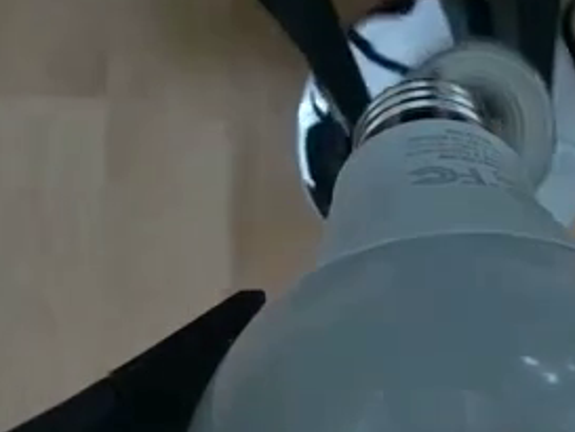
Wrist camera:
What's the straight distance from point (175,220) over to point (451,418)? Report lengths in millimeters. No need to be exact.
~198 mm.

Give me the range from the camera to point (144,266). Report lengths in millimeters. No need to be exact.
~249 mm.

What depth would a depth sensor at the camera report for point (64,209)? Report lengths in millimeters. No need to be exact.
~250 mm.

What's the distance from my viewpoint to point (451,418)? Report lengths in millimeters. No need to be exact.
~55 mm.

